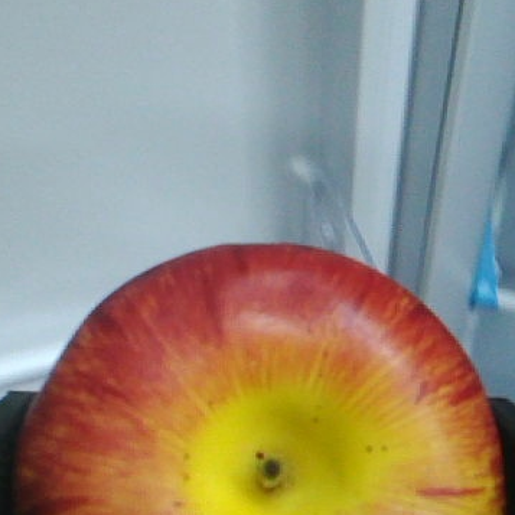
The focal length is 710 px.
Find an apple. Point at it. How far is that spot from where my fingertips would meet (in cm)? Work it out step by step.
Where the fingertips would meet: at (263, 443), depth: about 12.0 cm
Apple: at (258, 449), depth: about 9.2 cm
Forward = object depth - fingertip depth = 9.2 - 12.0 = -2.8 cm
Right of the fingertips: about -0.1 cm
Down from the fingertips: about -0.6 cm
Straight-line distance = sqrt(forward^2 + right^2 + down^2) = sqrt((-2.8)^2 + (-0.1)^2 + (-0.6)^2) = 2.9 cm
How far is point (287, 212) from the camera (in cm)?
39.8
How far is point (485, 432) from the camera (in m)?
0.097
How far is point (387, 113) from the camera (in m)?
0.337
